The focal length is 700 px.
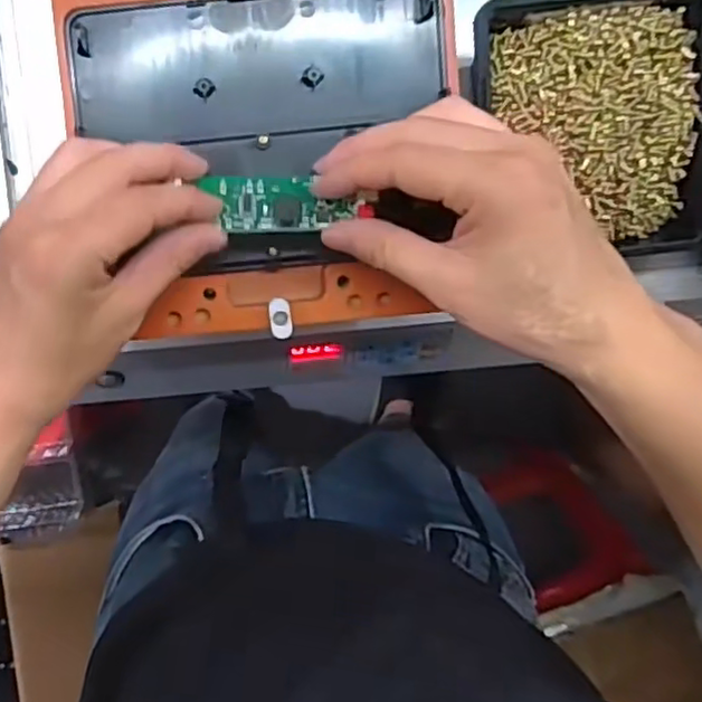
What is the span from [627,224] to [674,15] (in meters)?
0.11

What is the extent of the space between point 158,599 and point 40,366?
0.23 m

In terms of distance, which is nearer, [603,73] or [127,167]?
[127,167]

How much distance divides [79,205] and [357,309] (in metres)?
0.16

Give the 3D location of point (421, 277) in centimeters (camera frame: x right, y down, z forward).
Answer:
(2.7, -3.4, 31.5)

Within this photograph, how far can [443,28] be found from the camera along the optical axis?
0.35 meters

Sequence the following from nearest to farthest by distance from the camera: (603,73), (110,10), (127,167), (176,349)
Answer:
(127,167) < (110,10) < (603,73) < (176,349)

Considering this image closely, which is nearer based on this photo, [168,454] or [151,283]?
[151,283]

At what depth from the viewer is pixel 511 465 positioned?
1.31 metres

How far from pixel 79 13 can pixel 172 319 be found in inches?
6.31

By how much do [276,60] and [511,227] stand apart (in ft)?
0.49

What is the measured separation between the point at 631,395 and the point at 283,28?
22.9 centimetres

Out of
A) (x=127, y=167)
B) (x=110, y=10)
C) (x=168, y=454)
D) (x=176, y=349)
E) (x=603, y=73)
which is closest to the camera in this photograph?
(x=127, y=167)

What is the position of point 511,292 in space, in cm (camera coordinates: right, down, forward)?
(6.1, -2.6, 29.9)

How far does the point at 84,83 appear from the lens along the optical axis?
0.33m

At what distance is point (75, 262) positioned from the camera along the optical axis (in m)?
0.26

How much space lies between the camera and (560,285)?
0.30 metres

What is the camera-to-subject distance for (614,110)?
38.2 centimetres

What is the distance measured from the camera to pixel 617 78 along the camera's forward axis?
0.38 meters

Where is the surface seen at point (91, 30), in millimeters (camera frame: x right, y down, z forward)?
(-131, -162, 321)

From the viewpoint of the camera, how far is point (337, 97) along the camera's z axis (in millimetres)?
354

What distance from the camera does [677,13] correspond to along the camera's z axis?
1.265ft
